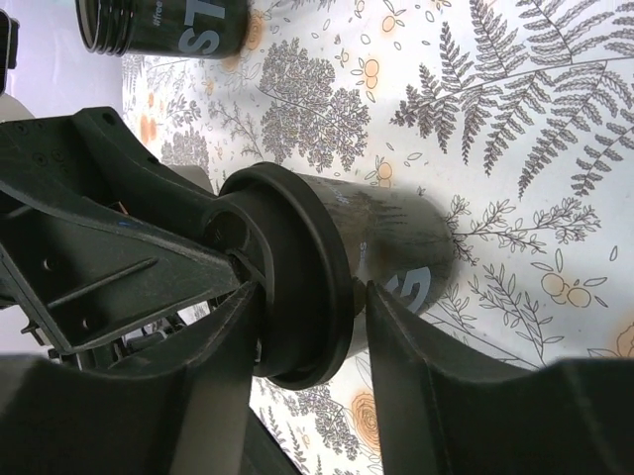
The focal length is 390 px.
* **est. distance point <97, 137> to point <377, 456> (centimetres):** 25.7
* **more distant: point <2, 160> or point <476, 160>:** point <476, 160>
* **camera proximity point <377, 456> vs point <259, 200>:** point <259, 200>
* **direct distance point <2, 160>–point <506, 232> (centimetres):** 21.0
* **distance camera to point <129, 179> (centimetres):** 20.1
